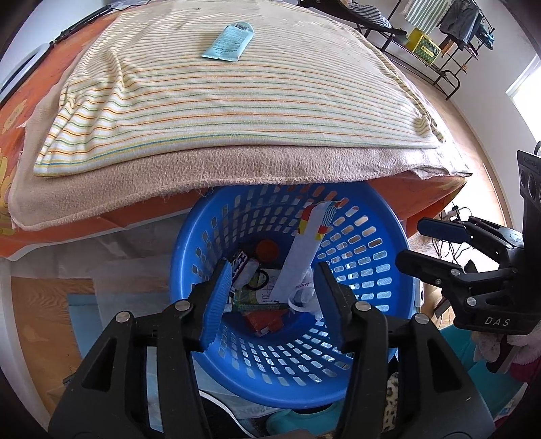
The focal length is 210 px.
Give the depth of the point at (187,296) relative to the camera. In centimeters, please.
Roughly 14.5 cm.
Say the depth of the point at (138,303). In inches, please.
Maybe 12.3 in.
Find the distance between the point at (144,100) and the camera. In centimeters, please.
Depth: 12.2 cm.
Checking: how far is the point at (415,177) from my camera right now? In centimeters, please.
It's 19.9 cm away.
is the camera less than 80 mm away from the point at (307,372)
No.
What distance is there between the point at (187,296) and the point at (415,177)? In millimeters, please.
Roughly 264 mm.
